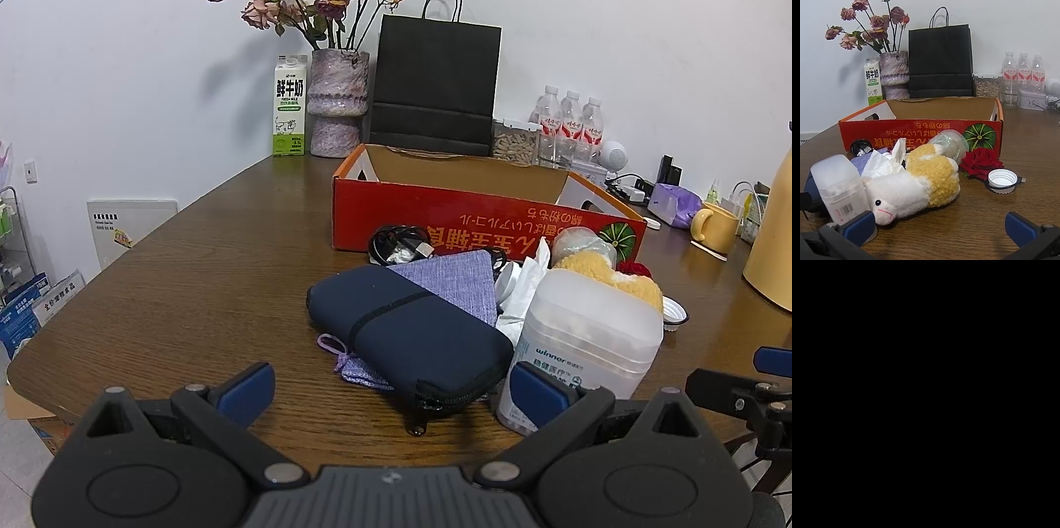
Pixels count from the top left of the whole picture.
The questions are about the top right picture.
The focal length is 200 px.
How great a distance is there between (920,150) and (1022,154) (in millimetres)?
209

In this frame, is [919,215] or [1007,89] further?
[1007,89]

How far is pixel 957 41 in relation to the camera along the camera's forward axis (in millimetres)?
735

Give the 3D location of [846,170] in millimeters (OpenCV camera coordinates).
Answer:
(-79, 36, 176)

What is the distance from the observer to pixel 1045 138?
0.428 metres

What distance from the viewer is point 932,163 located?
0.754ft

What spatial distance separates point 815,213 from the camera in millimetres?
239

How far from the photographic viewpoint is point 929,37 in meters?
0.766

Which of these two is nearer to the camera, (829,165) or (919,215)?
(829,165)

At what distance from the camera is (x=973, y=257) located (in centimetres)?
16.1

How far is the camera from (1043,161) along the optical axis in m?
0.323

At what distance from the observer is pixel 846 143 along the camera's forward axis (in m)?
0.424

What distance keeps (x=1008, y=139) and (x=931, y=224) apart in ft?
0.964

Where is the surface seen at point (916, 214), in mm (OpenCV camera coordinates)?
(-18, 103, 229)

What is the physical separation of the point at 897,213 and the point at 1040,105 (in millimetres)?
704

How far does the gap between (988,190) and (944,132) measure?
0.390 feet

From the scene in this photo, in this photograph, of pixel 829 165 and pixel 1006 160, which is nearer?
pixel 829 165
